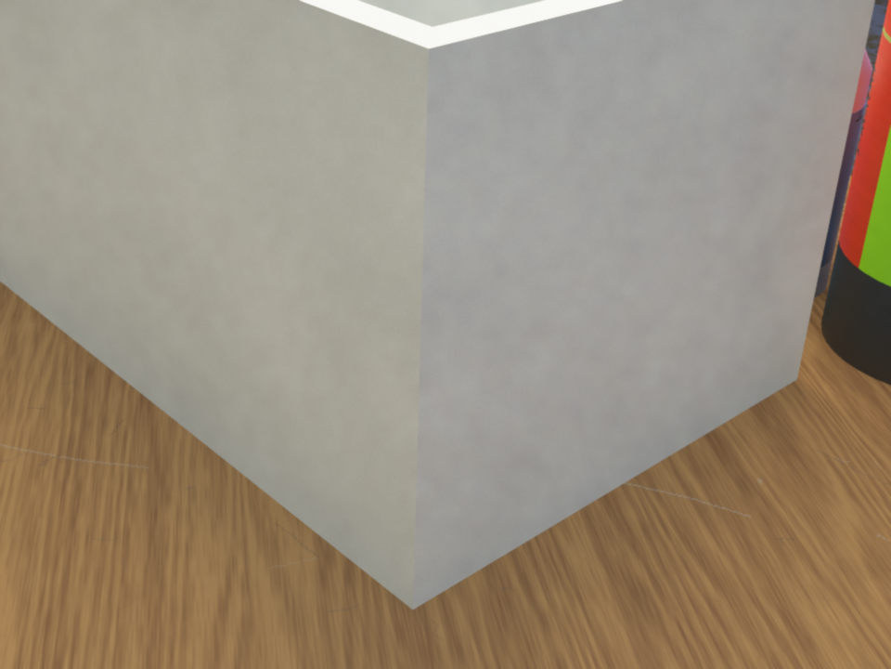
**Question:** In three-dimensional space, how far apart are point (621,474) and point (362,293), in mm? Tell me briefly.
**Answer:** Roughly 133 millimetres.

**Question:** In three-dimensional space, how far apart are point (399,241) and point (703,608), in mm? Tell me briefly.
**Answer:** Roughly 150 millimetres.

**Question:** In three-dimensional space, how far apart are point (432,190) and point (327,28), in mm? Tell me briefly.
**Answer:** Roughly 49 millimetres.

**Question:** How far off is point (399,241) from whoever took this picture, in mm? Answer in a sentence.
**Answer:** The depth is 321 millimetres.

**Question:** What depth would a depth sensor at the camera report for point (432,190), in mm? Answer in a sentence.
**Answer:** Point (432,190) sits about 309 millimetres away.

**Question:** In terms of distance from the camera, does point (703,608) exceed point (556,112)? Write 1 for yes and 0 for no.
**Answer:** 1

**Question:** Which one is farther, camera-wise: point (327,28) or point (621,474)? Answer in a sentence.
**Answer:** I think point (621,474).

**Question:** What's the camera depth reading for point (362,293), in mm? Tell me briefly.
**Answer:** 341 millimetres.

